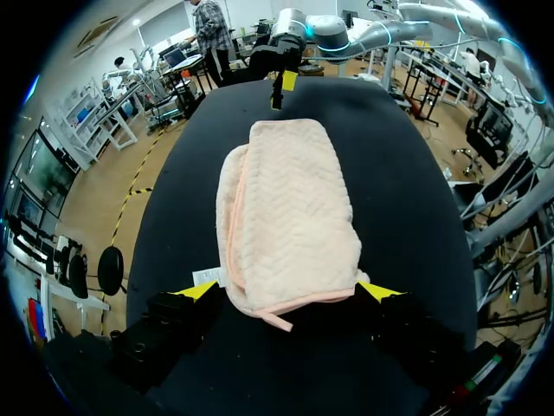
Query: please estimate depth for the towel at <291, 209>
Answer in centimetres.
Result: ~25.4 cm
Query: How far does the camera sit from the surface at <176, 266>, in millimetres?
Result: ~254 mm
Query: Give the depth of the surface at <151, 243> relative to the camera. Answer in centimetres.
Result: ~27.6 cm
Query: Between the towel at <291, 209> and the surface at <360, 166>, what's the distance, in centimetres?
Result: ~17.0 cm
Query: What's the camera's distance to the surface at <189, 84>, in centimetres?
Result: ~165.2 cm
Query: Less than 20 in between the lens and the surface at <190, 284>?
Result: yep
